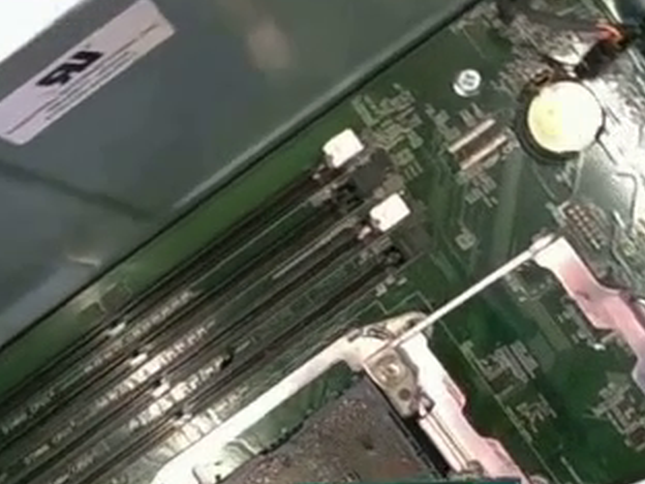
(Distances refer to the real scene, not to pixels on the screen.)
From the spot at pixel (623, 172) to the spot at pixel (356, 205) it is 7.5cm.
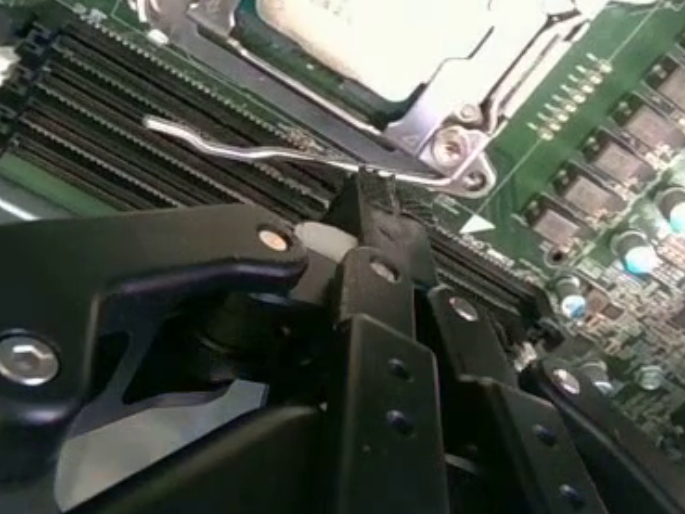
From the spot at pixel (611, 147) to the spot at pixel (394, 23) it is 5.7cm.
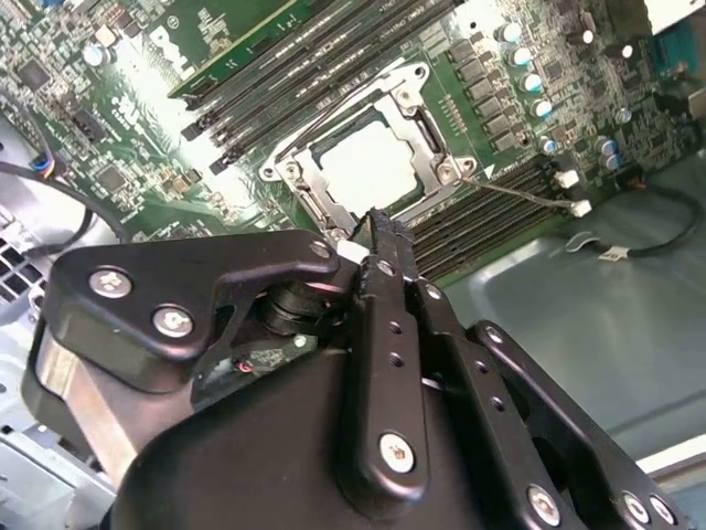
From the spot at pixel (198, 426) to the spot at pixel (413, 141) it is 19.6cm.
